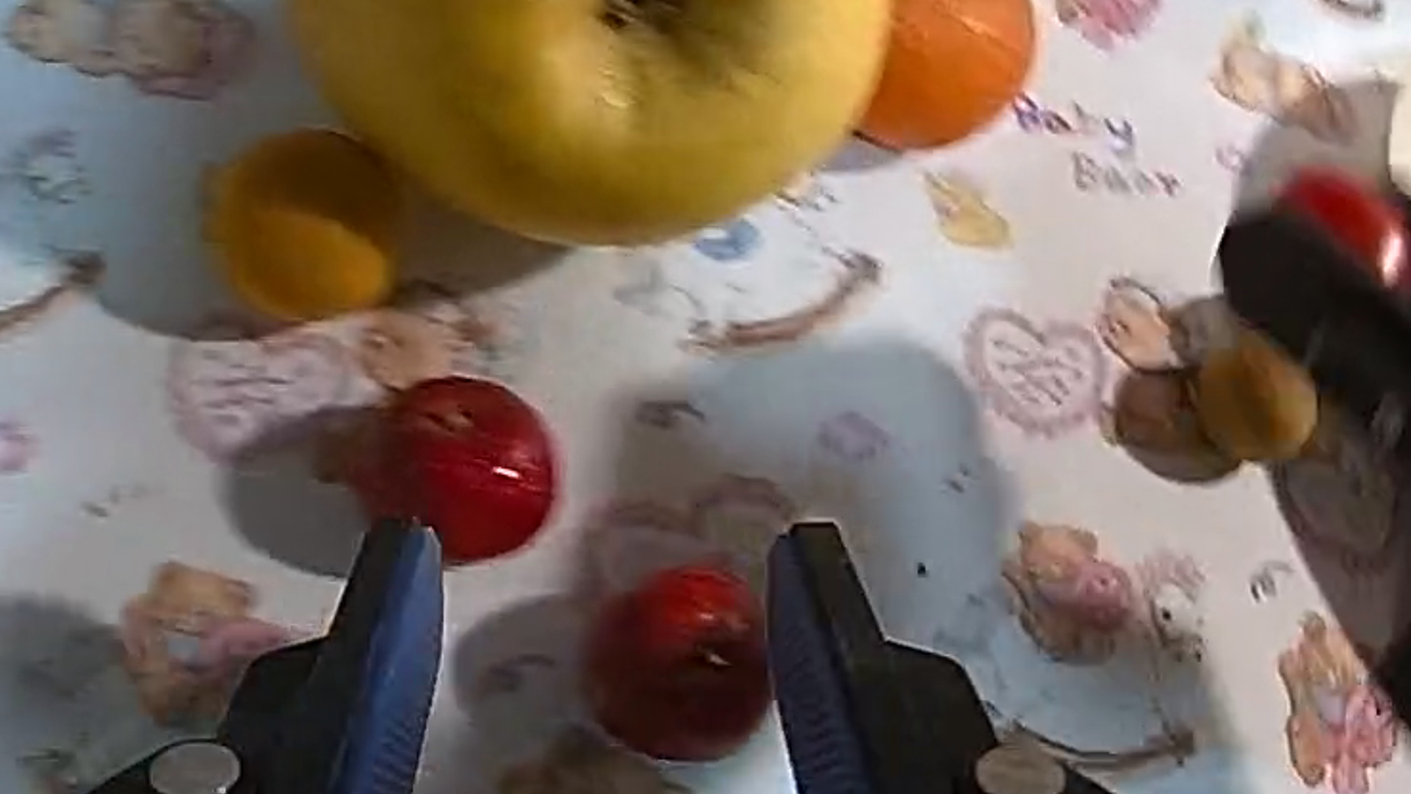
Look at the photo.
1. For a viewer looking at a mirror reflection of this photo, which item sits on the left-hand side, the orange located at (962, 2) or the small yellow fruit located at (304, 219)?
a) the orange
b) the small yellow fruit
a
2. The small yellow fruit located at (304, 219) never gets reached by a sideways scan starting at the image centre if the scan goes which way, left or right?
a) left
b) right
b
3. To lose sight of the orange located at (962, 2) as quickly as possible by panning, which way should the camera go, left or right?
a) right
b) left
b
